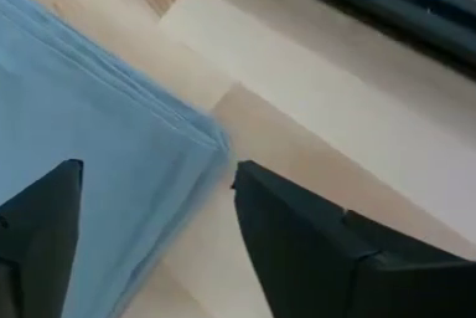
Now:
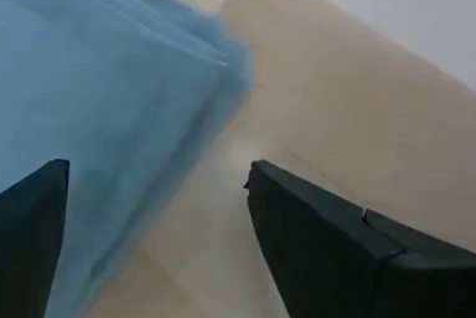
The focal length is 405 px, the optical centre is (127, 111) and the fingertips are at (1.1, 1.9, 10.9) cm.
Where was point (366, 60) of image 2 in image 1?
[308, 151]
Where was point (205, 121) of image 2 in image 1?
[203, 182]
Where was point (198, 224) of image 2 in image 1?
[205, 254]
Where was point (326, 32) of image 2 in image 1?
[281, 131]
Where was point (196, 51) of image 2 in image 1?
[197, 138]
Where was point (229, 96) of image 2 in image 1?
[219, 168]
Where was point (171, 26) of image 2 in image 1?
[182, 121]
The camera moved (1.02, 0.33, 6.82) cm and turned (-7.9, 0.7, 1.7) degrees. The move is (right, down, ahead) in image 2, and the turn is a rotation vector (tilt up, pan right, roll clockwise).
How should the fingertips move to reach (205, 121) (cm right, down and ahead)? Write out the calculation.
In image 1: (203, 182)
Lens distortion: small
Corrected for the turn = (203, 182) rotated by (7.9, -0.7, -1.7) degrees = (198, 123)
Disparity in x = 198 - 205 = -7 px, too small to triangulate
Depth ≈ 11.4 cm
Right of the camera = (x - centre x) · depth / focal length = (205 - 127) · 11.4 / 405 = 2.2 cm
Down from the camera = (y - centre y) · depth / focal length = (121 - 111) · 11.4 / 405 = 0.3 cm
From the fingertips = (right, down, depth) - fingertips = (2.2, 0.3, 11.4) - (1.1, 1.9, 10.9) = (1.1, -1.6, 0.5) cm
Between the fingers? maybe
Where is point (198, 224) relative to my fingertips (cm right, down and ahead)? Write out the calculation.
In image 1: (205, 254)
Lens distortion: small
Corrected for the turn = (205, 254) rotated by (7.9, -0.7, -1.7) degrees = (200, 191)
Disparity in y = 191 - 224 = -33 px
Pixels from centre = 191 - 111 = 80 px
Depth = (focal length · move down - pixels from centre · move ahead) / disparity = (405 · 0.33 - 80 · 6.82) / (-33) = (133.65 - 545.6) / (-33) = -411.95 / (-33) = 12.5 cm
Right of the camera = (x - centre x) · depth / focal length = (198 - 127) · 12.5 / 405 = 2.2 cm
Down from the camera = (y - centre y) · depth / focal length = (224 - 111) · 12.5 / 405 = 3.5 cm
From the fingertips = (right, down, depth) - fingertips = (2.2, 3.5, 12.5) - (1.1, 1.9, 10.9) = (1.1, 1.6, 1.6) cm
Between the fingers? no
